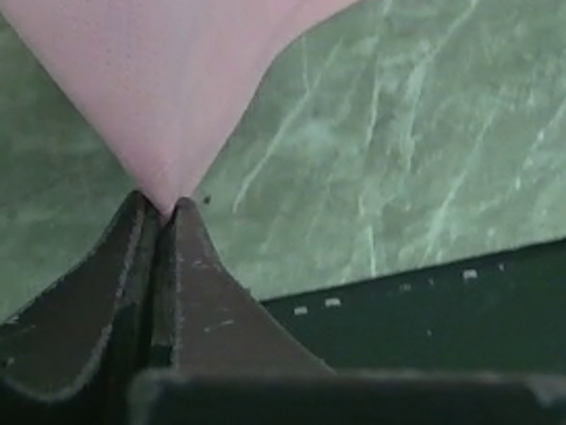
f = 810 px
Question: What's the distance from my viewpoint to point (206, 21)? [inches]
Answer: That's 7.0 inches.

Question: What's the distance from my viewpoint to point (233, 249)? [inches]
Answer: That's 8.8 inches.

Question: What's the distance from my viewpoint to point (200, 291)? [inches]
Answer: That's 3.9 inches.

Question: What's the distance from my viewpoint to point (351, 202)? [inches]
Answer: That's 9.3 inches.

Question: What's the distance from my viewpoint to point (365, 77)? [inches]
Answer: That's 8.7 inches.

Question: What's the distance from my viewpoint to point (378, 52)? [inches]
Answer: That's 8.6 inches.

